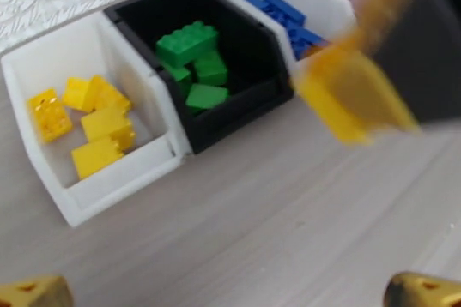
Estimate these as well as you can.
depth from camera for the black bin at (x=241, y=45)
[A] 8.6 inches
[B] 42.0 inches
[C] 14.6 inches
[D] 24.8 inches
C
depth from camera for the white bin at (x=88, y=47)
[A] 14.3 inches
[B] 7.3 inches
A
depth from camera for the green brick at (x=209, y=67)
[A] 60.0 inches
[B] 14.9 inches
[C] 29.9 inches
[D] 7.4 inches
B
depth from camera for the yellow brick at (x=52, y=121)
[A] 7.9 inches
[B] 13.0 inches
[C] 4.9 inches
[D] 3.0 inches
B
